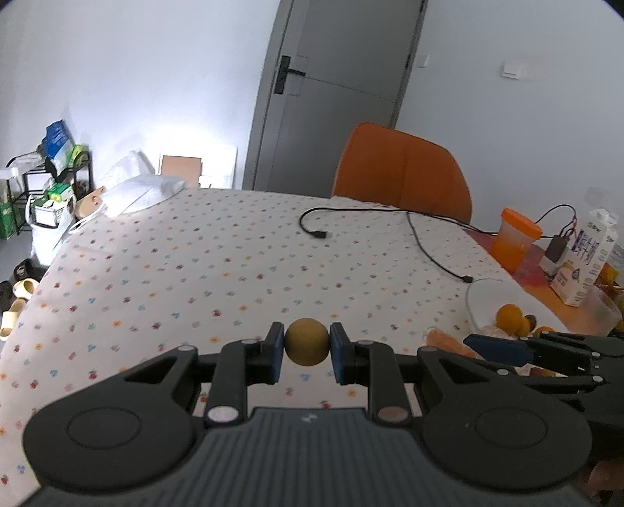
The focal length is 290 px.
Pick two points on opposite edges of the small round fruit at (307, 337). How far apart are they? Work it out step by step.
Real size ≈ 2.4 cm
Edge pixels: (307, 318), (307, 366)
Size in pixels = 366 − 318 = 48 px
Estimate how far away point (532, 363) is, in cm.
15.0
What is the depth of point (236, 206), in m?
0.440
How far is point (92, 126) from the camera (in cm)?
121.4
